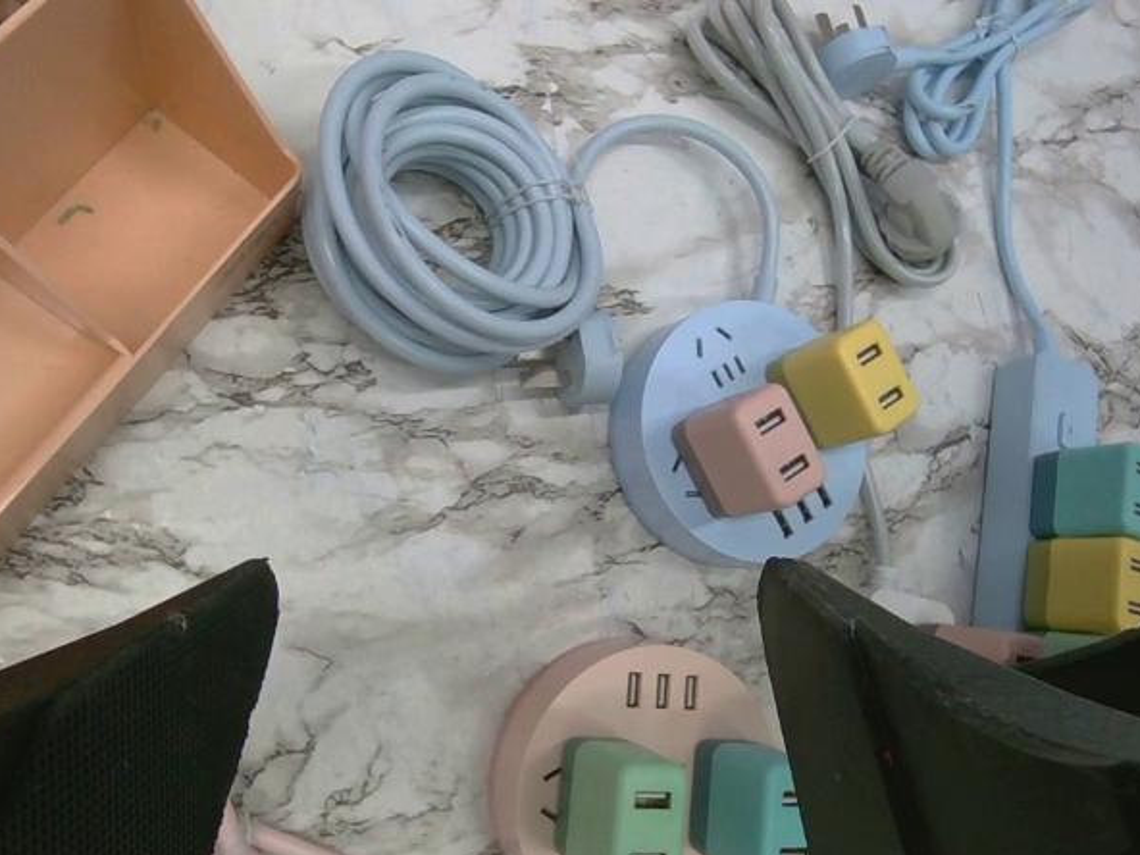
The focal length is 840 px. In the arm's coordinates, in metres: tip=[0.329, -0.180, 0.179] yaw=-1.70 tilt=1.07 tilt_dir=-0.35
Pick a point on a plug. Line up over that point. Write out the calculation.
Plug: pixel (848, 384)
Where the gripper would land: (366, 588)
Error right in the image ≈ 0.159 m
Error up in the image ≈ 0.073 m
Image right, in the arm's axes = (cos(yaw), sin(yaw)) = (cos(-1.70), sin(-1.70)) = (-0.129, -0.992)
Image up, in the arm's axes = (-sin(yaw), cos(yaw)) = (0.992, -0.129)
Move = error right × image right + error up × image up = 0.159 × (-0.129, -0.992) + 0.073 × (0.992, -0.129) = (0.052, -0.167) m
Goal = tip + move = (0.329, -0.180) + (0.052, -0.167) = (0.381, -0.347) m
Distance to move = √(0.052² + (-0.167)²) = 0.175 m
Lined up before moving (within 0.02 m)? 0.175 ≥ 0.02, so no
